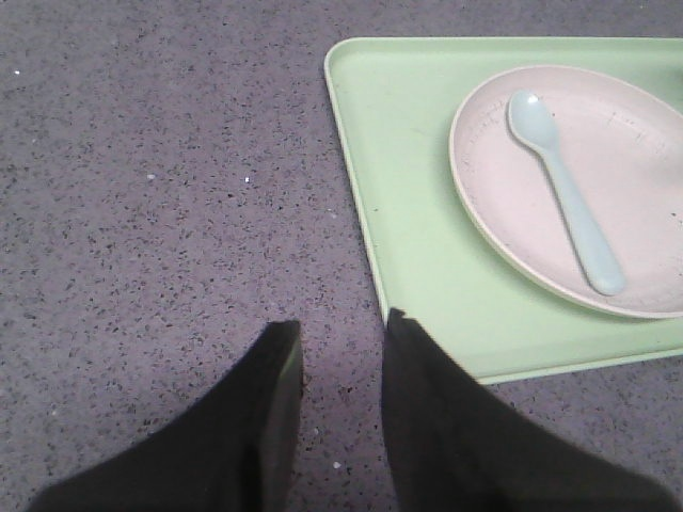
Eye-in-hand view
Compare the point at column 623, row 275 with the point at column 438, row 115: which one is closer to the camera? The point at column 623, row 275
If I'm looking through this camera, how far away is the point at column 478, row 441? 6.9 centimeters
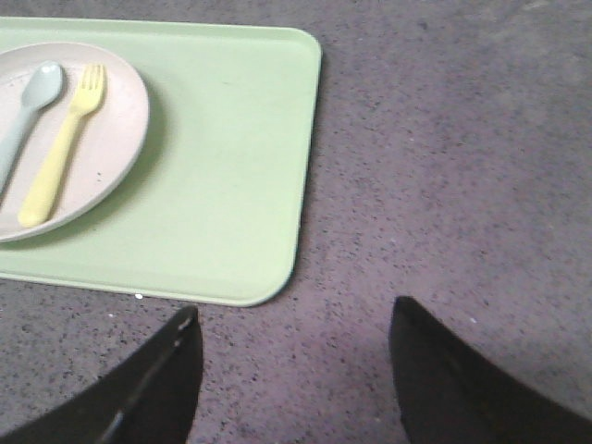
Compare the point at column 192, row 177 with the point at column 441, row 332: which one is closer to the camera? The point at column 441, row 332
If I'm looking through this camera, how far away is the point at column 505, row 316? 29.0 centimeters
